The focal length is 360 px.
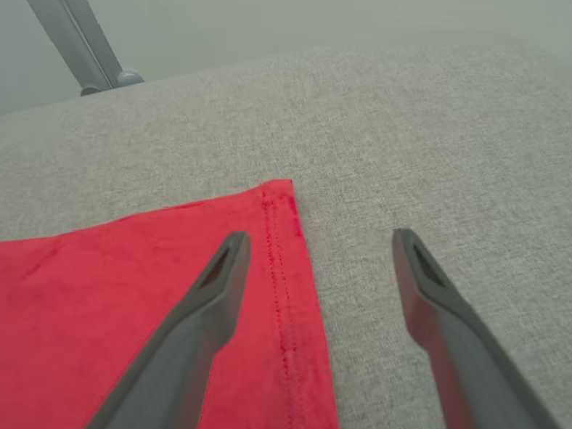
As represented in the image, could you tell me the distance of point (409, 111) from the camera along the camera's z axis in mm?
235

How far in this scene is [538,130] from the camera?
0.21 meters

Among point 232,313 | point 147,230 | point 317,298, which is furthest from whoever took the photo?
point 147,230

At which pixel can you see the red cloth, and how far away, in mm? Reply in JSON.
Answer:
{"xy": [62, 330], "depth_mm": 156}

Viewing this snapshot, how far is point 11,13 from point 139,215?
0.51 metres

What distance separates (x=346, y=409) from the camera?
0.421ft

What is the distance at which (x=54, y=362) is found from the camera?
0.486 ft

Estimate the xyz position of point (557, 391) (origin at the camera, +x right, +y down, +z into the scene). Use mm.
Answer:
(100, 65, 124)

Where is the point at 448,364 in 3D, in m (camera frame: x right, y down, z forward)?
(0.032, 0.029, 0.068)

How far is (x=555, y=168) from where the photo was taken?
19.1 cm

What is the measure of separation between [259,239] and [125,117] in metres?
0.17

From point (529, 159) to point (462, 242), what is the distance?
0.258ft

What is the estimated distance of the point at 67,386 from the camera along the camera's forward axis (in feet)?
0.47

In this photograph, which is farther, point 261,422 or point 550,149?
point 550,149

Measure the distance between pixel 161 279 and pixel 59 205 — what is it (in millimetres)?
93

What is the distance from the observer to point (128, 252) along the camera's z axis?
17.8 centimetres

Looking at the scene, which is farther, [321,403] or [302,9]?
[302,9]

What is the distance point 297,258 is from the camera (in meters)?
0.17
